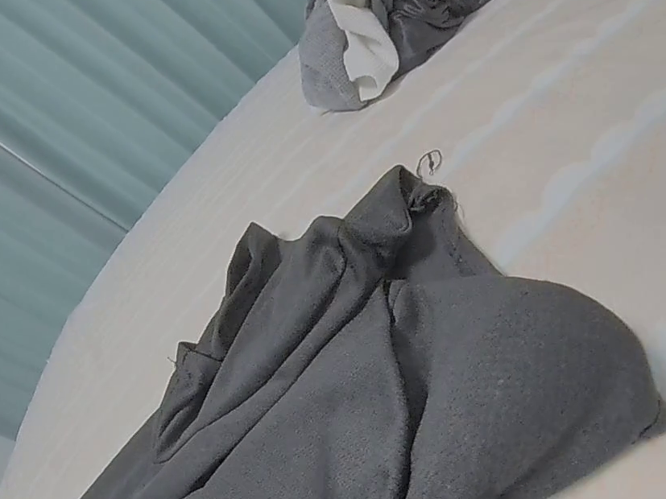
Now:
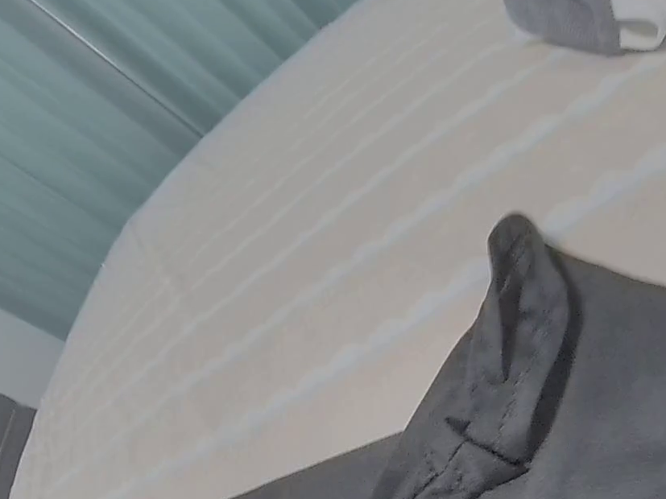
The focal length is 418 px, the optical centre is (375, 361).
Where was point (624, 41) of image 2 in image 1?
[362, 96]
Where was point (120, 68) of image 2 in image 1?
[50, 178]
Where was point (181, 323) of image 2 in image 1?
[94, 386]
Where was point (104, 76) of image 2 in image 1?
[36, 186]
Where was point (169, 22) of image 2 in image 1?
[89, 132]
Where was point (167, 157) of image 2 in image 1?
[101, 256]
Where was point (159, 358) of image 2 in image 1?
[78, 418]
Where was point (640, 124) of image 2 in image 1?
[355, 155]
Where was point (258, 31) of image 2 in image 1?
[170, 132]
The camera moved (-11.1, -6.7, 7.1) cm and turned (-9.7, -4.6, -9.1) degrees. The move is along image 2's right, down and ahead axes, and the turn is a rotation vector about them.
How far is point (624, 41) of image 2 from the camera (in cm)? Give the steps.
In image 1: (362, 96)
Lens distortion: too large to triangulate
Depth ≈ 20.8 cm
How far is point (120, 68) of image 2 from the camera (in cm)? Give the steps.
In image 1: (50, 178)
Lens distortion: too large to triangulate
Depth ≈ 114.2 cm
